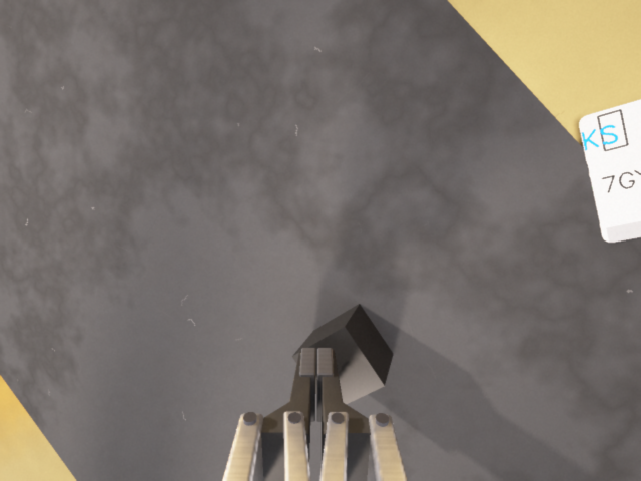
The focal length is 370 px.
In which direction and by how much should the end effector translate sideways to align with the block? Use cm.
right: 1.7 centimeters

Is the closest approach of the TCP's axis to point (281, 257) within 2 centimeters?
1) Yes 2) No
2

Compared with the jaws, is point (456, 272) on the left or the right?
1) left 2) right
2

